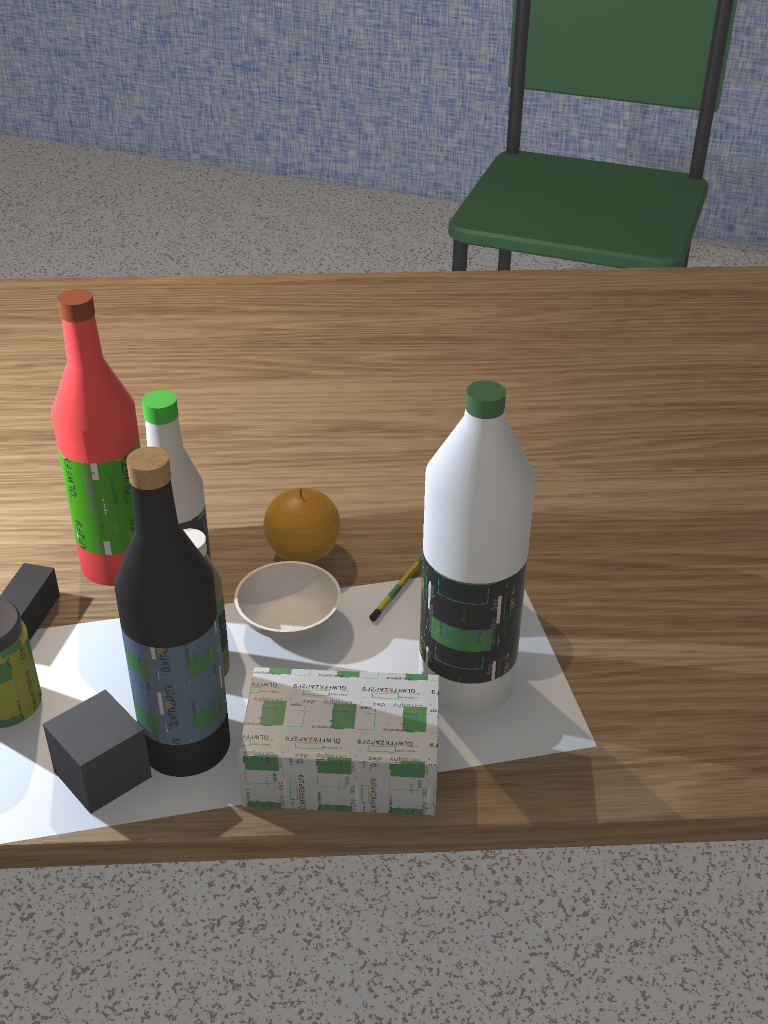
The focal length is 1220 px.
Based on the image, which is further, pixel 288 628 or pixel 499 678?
pixel 288 628

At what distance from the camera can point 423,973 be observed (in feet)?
5.173

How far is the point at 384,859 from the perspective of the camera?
5.626ft

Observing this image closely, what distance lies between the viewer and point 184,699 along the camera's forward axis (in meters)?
0.975

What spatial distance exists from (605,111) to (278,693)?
2567 millimetres

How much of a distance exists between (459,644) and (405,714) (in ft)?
0.257

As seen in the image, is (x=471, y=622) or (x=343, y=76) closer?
(x=471, y=622)

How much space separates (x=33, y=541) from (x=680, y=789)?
2.272ft

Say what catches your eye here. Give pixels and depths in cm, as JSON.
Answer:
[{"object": "box", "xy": [340, 741], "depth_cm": 98.0}, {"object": "pencil", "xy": [396, 589], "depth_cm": 120.9}]

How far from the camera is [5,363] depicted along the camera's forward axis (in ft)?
5.107

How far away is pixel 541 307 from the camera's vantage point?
1684 mm

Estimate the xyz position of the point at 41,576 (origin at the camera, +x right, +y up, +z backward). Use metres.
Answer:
(-0.329, -0.062, -1.176)

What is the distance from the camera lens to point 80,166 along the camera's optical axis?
366.3 centimetres

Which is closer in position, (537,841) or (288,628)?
(537,841)

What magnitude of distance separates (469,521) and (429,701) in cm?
16.4

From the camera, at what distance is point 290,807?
100.2cm

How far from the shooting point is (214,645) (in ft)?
3.185

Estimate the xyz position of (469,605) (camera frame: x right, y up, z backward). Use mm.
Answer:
(70, -77, -1007)
